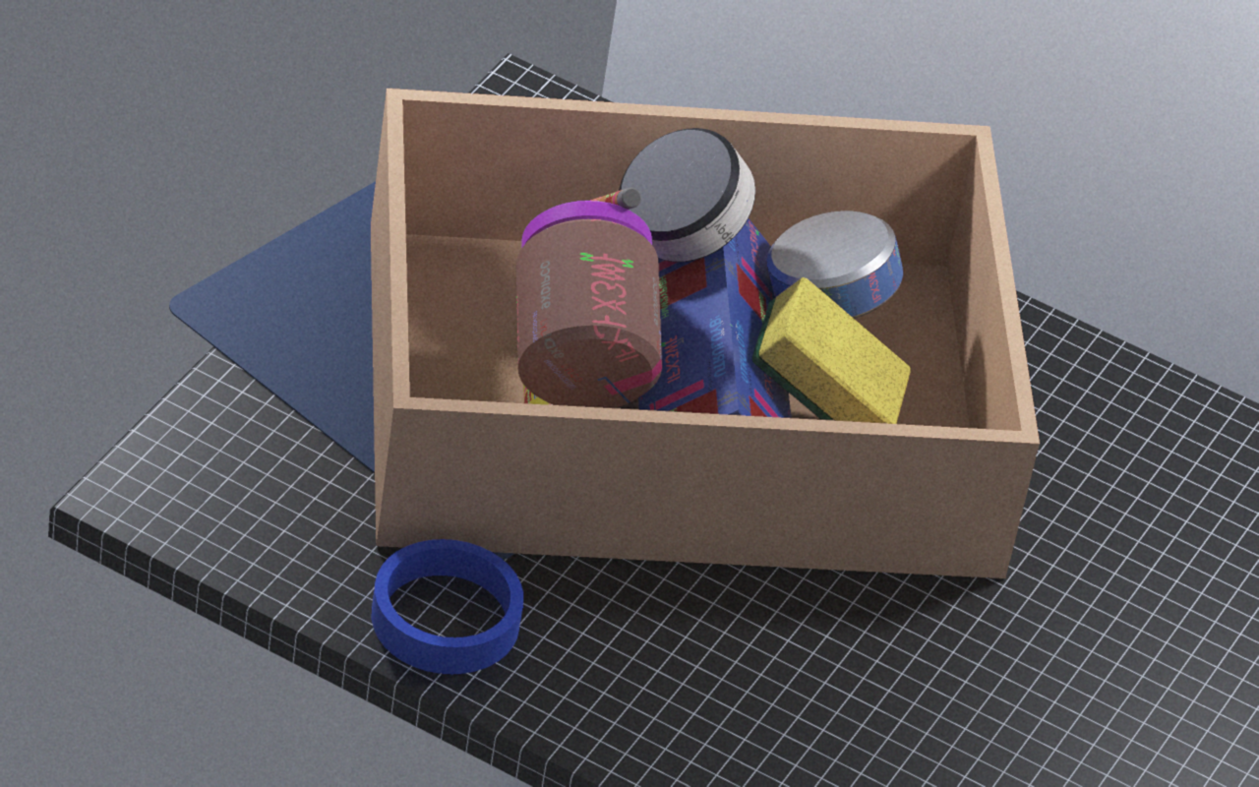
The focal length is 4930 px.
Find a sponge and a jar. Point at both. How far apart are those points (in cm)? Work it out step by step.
Sponge: pixel (829, 359), depth ≈ 311.4 cm
Jar: pixel (588, 306), depth ≈ 304.3 cm
Gap across the image ≈ 15.5 cm
Depth gap = 311.4 − 304.3 = 7.1 cm
Straight-line distance = √(gap across the image² + depth gap²) = √(15.5² + 7.1²) = 17.0 cm
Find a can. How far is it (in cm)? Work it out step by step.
Position in the image: (690, 193)
Edges: (644, 221), (741, 160)
Apparent size = √((741 − 644)² + (221 − 160)²) = 115 px
Actual size ≈ 7.4 cm
Distance = focal length × actual size / apparent size = 4930 × 7.4 / 115 = 317.2 cm
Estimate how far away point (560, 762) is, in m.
2.965
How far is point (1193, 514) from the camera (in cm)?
319.0
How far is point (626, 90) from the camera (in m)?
3.681
